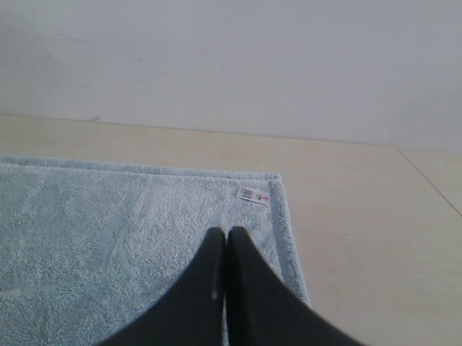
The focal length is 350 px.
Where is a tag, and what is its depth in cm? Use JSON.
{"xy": [253, 194], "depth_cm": 51.5}
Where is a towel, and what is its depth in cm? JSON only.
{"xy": [108, 231], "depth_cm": 41.5}
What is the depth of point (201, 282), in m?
0.08
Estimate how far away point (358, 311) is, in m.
0.35
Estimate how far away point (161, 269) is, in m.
0.37
